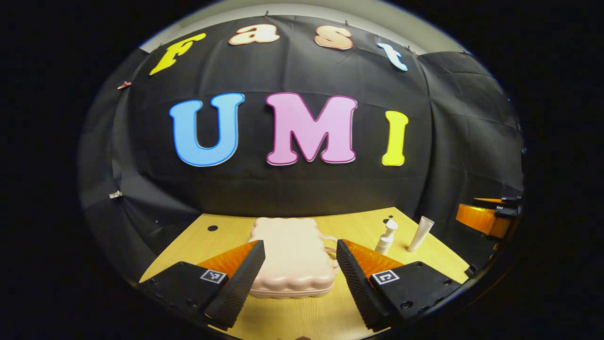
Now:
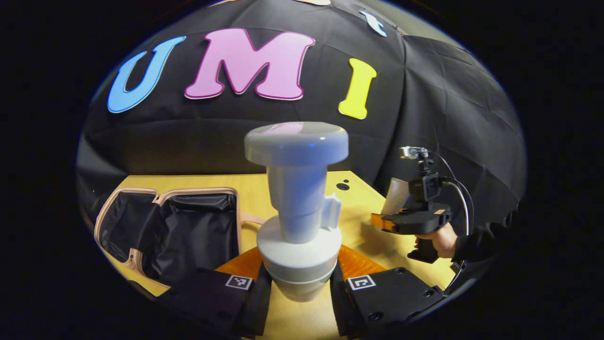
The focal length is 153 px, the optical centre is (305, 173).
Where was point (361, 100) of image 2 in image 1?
[398, 149]
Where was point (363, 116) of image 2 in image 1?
[401, 162]
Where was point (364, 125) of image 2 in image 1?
[403, 168]
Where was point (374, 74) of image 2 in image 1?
[407, 121]
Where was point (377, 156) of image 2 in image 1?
[416, 189]
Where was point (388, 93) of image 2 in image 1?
[419, 136]
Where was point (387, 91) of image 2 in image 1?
[418, 135]
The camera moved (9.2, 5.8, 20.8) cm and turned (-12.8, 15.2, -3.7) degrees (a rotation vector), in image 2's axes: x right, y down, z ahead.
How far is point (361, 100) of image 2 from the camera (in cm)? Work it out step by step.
In image 1: (398, 149)
Lens distortion: too large to triangulate
Estimated depth ≈ 50.2 cm
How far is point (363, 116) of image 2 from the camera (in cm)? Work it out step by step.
In image 1: (401, 162)
Lens distortion: too large to triangulate
Estimated depth ≈ 54.9 cm
